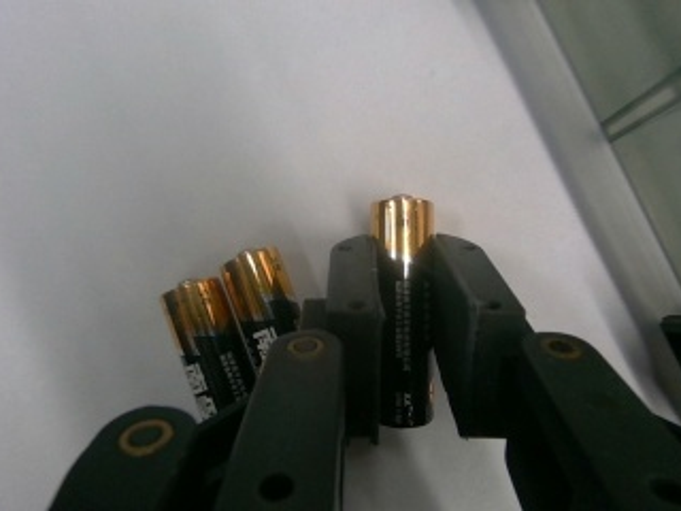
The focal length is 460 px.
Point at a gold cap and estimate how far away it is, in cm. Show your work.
Location: (405, 211)
Edges: (402, 194), (402, 260)
Apparent size = 260 - 194 = 66 px
Physical size ≈ 1.3 cm
Depth = focal length × physical size / apparent size = 460 × 1.3 / 66 = 9.1 cm
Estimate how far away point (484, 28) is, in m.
0.12
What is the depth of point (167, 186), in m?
0.12
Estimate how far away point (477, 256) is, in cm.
8.6
